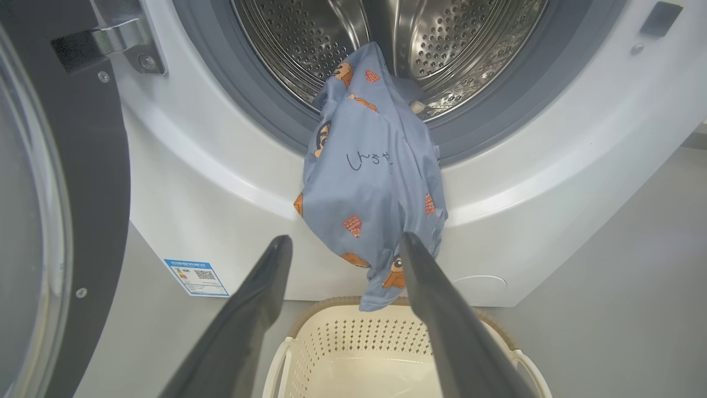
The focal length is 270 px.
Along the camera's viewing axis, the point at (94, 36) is 16 centimeters out.
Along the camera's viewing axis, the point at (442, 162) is 28 centimeters out.
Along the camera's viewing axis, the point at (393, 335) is 40 centimeters out.
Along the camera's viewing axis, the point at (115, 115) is 19 centimeters out.
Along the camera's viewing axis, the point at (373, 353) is 42 centimeters out.
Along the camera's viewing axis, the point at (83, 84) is 16 centimeters out.
